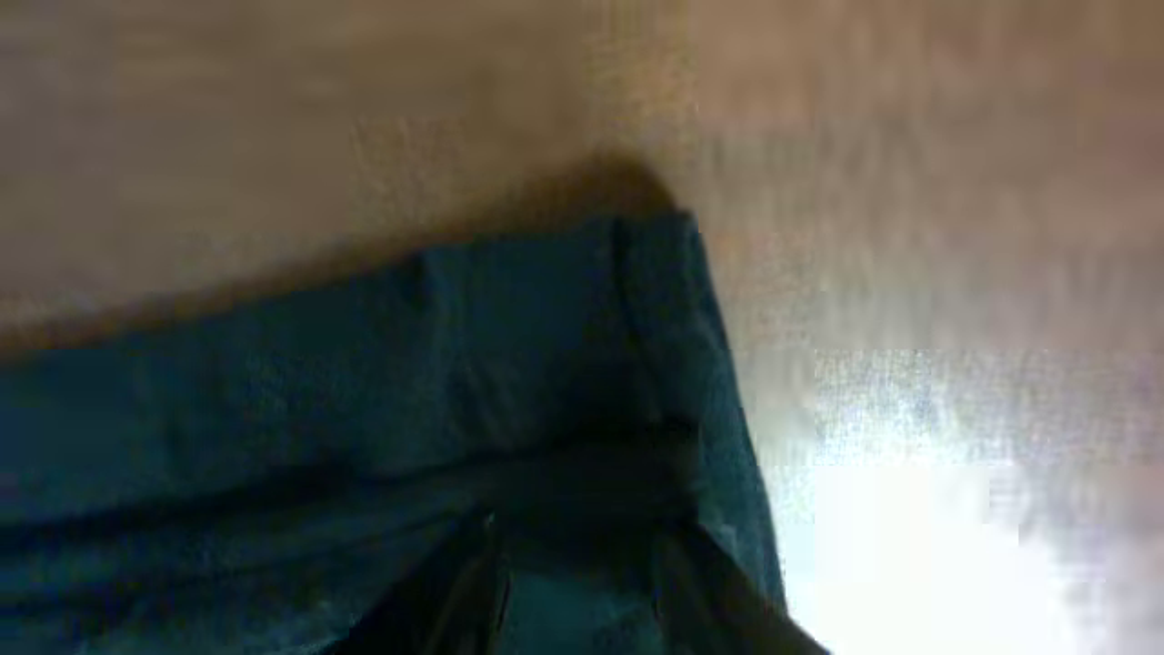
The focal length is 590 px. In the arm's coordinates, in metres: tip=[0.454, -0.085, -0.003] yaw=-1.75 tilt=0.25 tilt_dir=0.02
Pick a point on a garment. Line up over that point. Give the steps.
Garment: at (215, 437)
Spot straight below the gripper: (576, 535)
Error right in the image: about -0.063 m
Error up in the image: about 0.014 m
Image right, in the arm's axes = (cos(yaw), sin(yaw)) = (cos(-1.75), sin(-1.75)) = (-0.178, -0.984)
Image up, in the arm's axes = (-sin(yaw), cos(yaw)) = (0.984, -0.178)
Move = error right * image right + error up * image up = -0.063 * (-0.178, -0.984) + 0.014 * (0.984, -0.178) = (0.025, 0.059) m
Target = tip + move = (0.454, -0.085) + (0.025, 0.059) = (0.479, -0.026) m
Length of the move = sqrt(0.025^2 + 0.059^2) = 0.064 m
Lined up already (within 0.02 m)? 0.064 >= 0.02, so no
